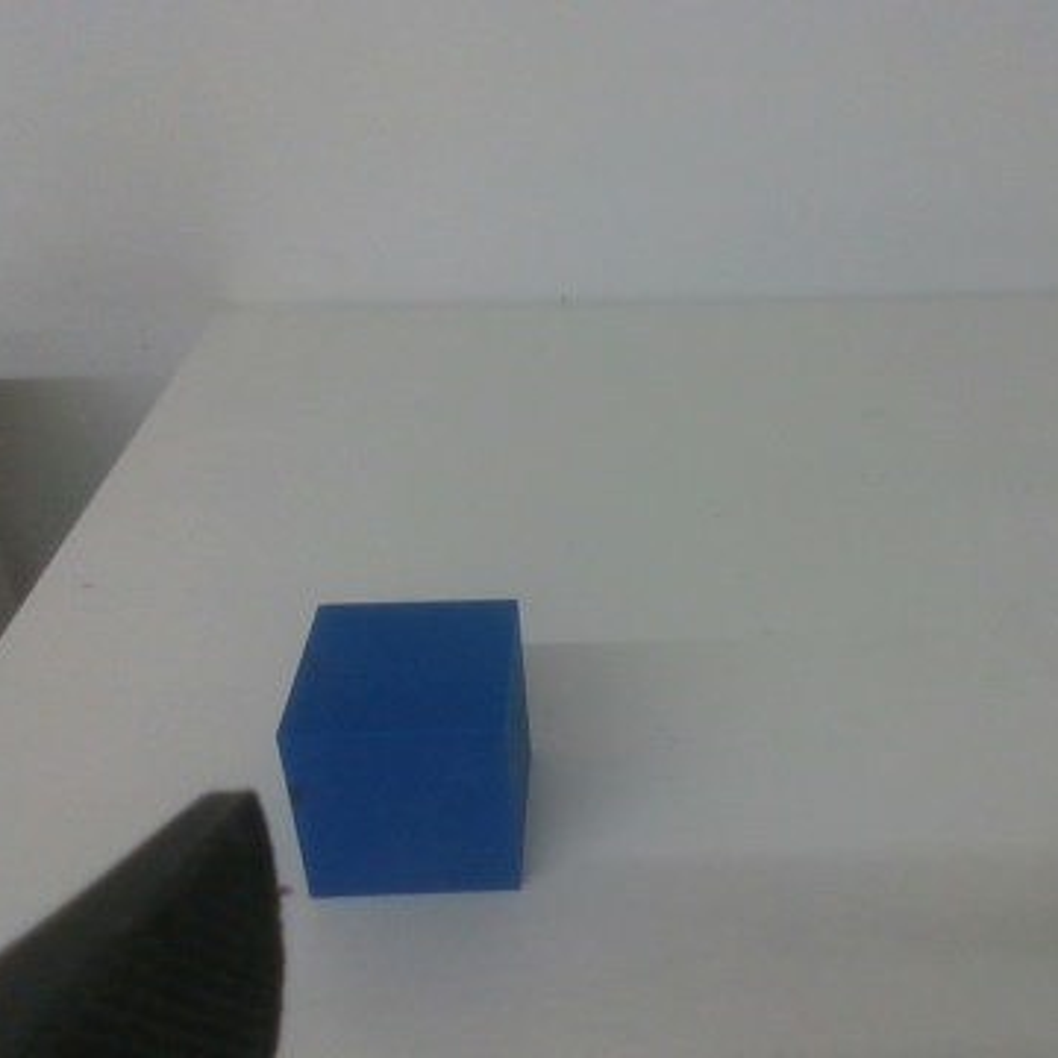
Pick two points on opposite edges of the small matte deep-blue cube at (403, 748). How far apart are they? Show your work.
True size ≈ 7.0 cm
Opposite edges: (397, 605), (409, 892)
Apparent size = √((409 − 397)² + (892 − 605)²) = 287 px
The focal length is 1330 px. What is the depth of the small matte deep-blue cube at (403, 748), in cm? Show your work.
Distance = focal length × true size / apparent size = 1330 × 7.0 / 287 = 32.4 cm
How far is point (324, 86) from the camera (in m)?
0.585
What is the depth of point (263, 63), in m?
0.580
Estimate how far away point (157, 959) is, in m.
0.091
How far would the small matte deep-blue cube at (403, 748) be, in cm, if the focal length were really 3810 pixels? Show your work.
Distance = focal length × true size / apparent size = 3810 × 7.0 / 287 = 92.9 cm
